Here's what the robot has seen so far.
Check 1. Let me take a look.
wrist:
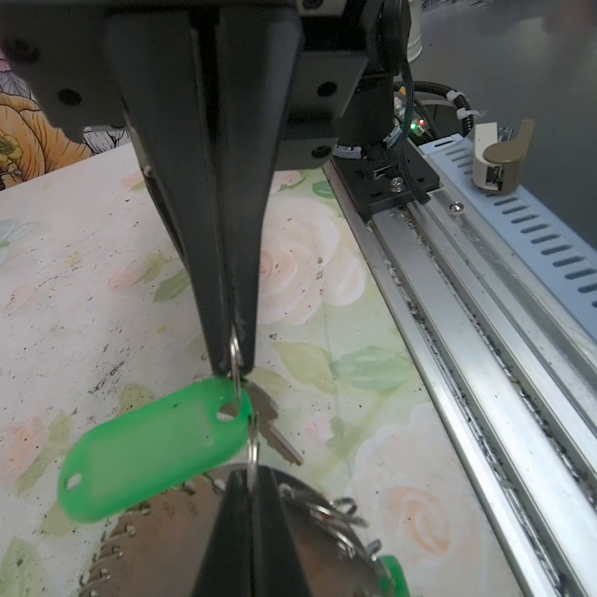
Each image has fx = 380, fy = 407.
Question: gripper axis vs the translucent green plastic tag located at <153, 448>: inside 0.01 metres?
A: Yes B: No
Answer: B

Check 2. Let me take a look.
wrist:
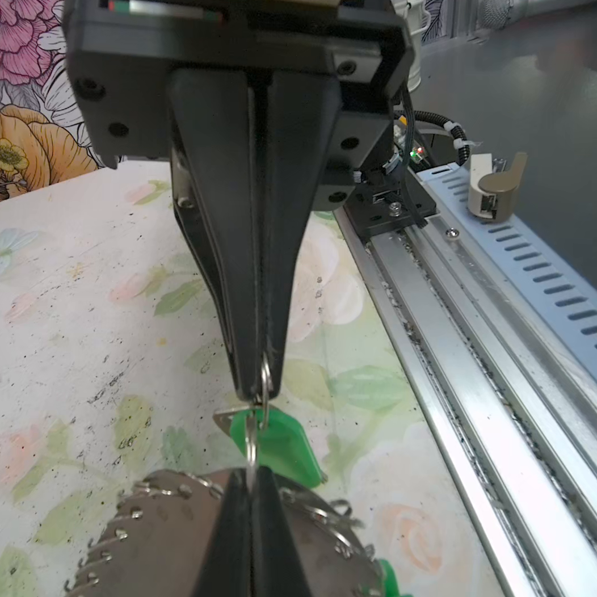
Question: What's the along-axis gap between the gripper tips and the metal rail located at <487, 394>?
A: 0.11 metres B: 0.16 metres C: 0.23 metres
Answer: A

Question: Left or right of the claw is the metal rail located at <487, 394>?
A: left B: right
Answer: B

